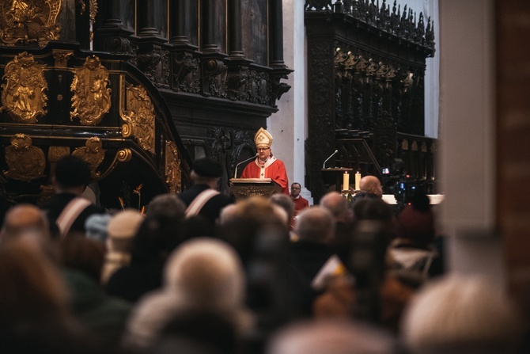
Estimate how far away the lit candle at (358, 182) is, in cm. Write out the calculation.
Edges: (358, 171), (358, 190)
Real size: about 33.0 cm
Size in the image = 190 - 171 = 19 px
Focal length: about 1560 px
Depth = focal length * real size / size in the image = 1560 * 33.0 / 19 = 2709.5 cm
